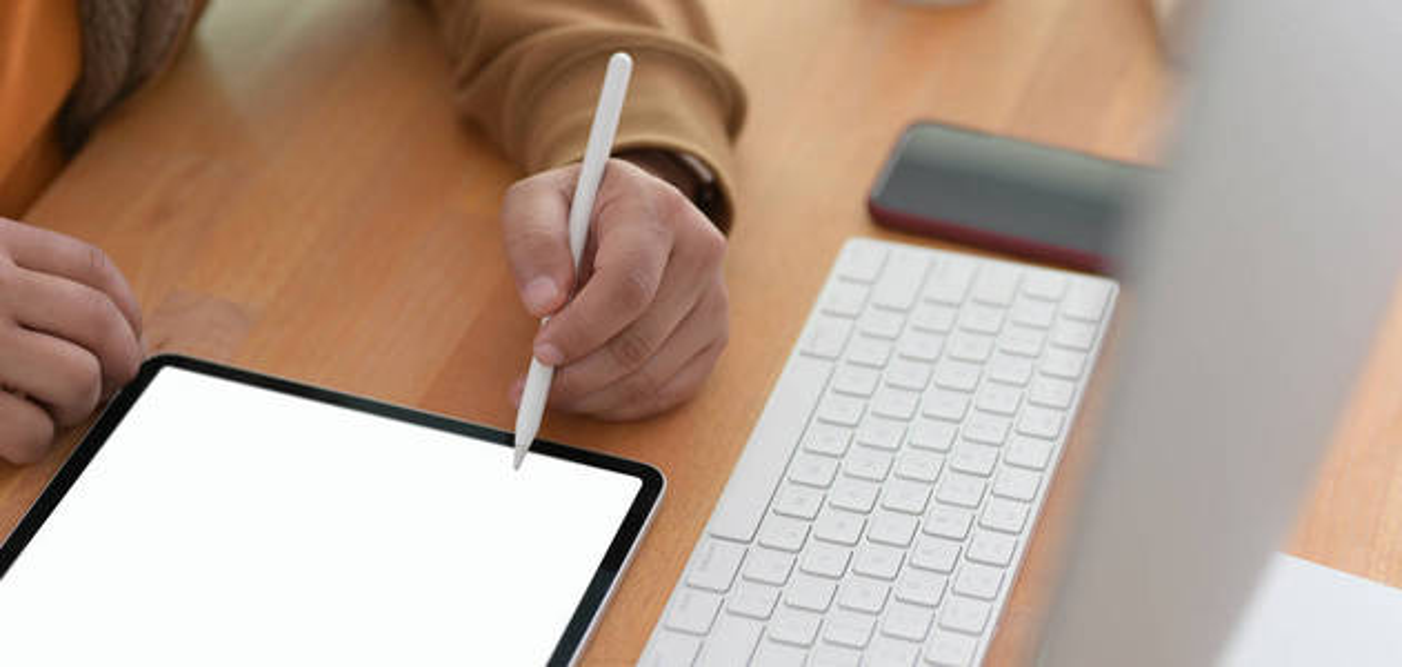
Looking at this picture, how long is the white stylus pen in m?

0.155 m

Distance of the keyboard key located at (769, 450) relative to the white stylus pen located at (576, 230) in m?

0.108 m

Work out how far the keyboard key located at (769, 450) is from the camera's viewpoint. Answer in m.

0.852 m

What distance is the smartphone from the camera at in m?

0.942 m

